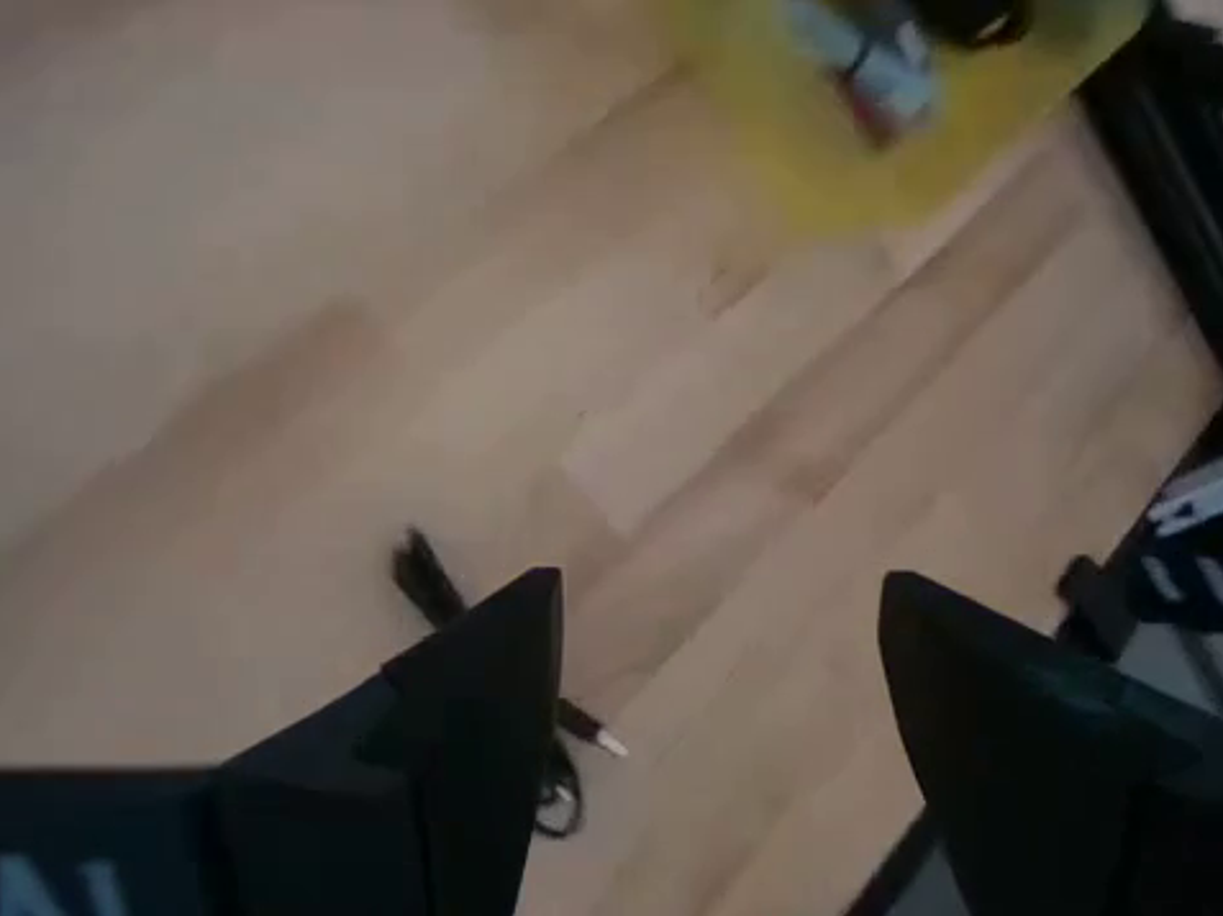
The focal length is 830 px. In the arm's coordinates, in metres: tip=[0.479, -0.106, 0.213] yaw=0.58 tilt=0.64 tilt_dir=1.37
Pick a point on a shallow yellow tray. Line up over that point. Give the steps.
Shallow yellow tray: at (844, 188)
Going straight down, the gripper lands at: (410, 568)
Gap right in the image: about 0.187 m
Gap up in the image: about 0.172 m
Image right, in the arm's axes = (cos(yaw), sin(yaw)) = (cos(0.58), sin(0.58)) = (0.836, 0.548)
Image up, in the arm's axes = (-sin(yaw), cos(yaw)) = (-0.548, 0.836)
Move = gap right * image right + gap up * image up = 0.187 * (0.836, 0.548) + 0.172 * (-0.548, 0.836) = (0.062, 0.246) m
Target = tip + move = (0.479, -0.106) + (0.062, 0.246) = (0.541, 0.140) m
Distance to move = sqrt(0.062^2 + 0.246^2) = 0.254 m
Lined up before moving (within 0.02 m)? 0.254 >= 0.02, so no
